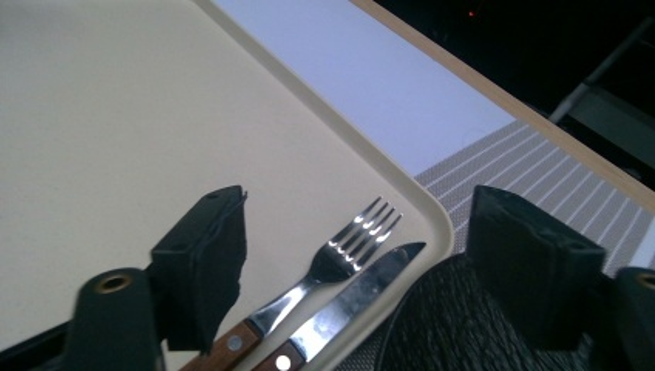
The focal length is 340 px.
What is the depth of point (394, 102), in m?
0.325
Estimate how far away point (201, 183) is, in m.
0.205
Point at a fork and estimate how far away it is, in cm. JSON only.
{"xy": [346, 251], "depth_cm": 19.6}
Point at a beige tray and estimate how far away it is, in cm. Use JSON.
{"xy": [155, 113], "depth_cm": 23.2}
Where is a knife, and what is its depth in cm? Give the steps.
Location: (319, 330)
Opposite edges: (333, 299), (351, 320)
Apparent span = sqrt((351 - 333)**2 + (320 - 299)**2) = 28 px
Real span ~ 1.4 cm
Depth = focal length * real span / apparent span = 340 * 1.4 / 28 = 17.0 cm
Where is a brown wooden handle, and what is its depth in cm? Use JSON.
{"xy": [240, 340], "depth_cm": 14.5}
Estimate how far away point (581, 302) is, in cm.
6.5
